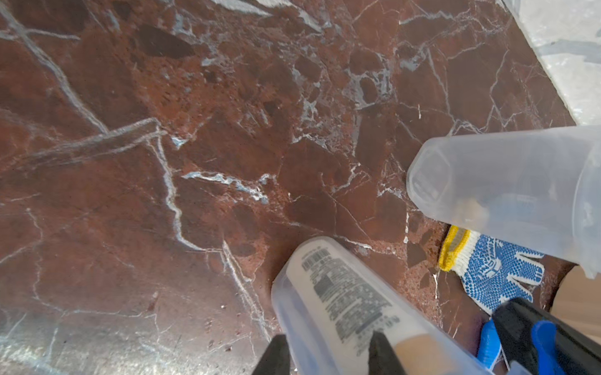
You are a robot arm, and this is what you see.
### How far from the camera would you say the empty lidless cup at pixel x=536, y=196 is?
Estimated at 14.9 cm.

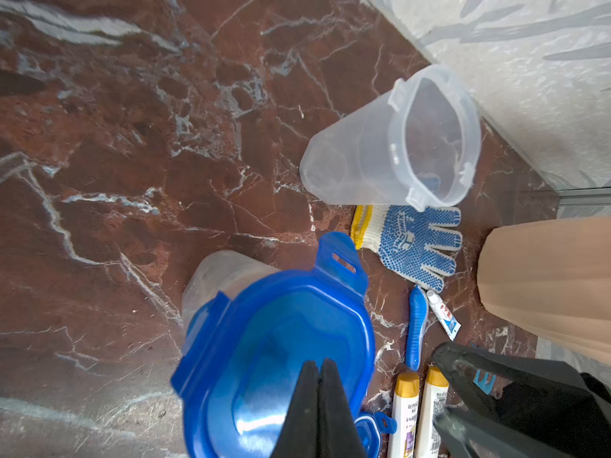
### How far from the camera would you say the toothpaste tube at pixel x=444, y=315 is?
Estimated at 37.3 cm.

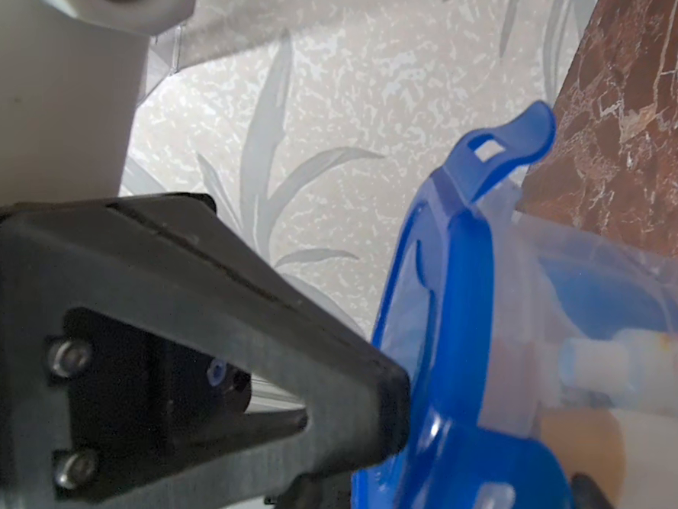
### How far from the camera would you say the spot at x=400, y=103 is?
Estimated at 50.3 cm.

